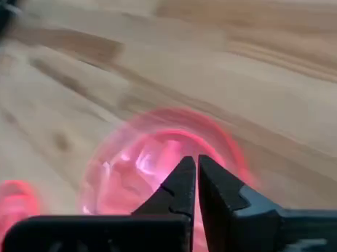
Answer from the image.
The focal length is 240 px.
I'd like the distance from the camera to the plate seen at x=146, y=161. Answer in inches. Close to 9.2 in.
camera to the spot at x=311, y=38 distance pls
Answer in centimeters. Approximately 18.4 cm.
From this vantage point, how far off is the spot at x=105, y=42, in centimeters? 33.1 cm or so.
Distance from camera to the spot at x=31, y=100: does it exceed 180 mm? yes
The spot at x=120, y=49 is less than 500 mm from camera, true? yes
